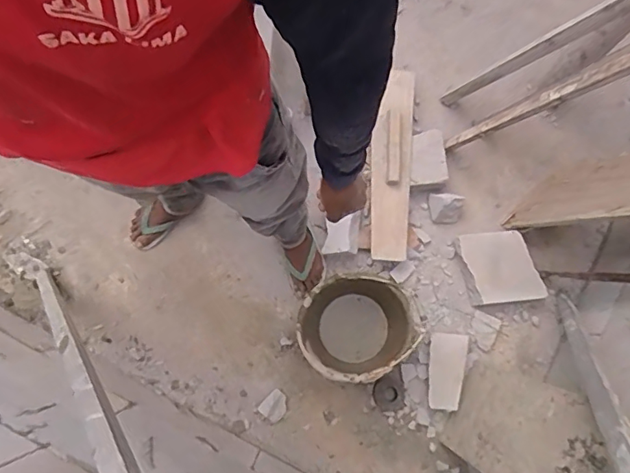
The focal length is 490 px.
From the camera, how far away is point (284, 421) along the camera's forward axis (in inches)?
52.79

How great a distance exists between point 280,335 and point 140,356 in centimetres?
38.7

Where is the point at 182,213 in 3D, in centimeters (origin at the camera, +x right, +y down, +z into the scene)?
(-37.0, -6.4, 138.0)

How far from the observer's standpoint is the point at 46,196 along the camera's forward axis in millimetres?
1425

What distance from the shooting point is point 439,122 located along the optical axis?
148.8 centimetres

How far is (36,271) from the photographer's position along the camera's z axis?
135.1 cm

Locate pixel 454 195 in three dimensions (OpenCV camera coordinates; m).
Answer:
(0.386, -0.114, 1.367)

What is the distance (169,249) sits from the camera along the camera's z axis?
1.429m

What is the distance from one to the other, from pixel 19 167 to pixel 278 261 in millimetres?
796

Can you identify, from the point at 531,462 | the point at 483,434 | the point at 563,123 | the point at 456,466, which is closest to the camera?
the point at 531,462

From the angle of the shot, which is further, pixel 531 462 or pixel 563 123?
pixel 563 123

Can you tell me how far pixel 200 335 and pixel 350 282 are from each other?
46.3cm

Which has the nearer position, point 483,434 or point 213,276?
point 483,434

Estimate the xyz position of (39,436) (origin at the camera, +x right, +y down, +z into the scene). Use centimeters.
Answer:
(-44.8, 32.5, 80.2)

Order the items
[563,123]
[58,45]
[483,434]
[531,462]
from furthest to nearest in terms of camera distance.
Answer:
[563,123] → [483,434] → [531,462] → [58,45]

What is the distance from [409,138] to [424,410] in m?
0.745

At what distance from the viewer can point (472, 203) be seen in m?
1.435

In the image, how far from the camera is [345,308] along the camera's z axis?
4.516 ft

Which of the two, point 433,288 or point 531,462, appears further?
point 433,288

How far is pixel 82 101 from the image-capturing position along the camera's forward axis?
34.8 centimetres

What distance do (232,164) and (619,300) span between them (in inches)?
40.66

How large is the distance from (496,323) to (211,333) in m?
0.789

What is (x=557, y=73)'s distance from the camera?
52.88 inches
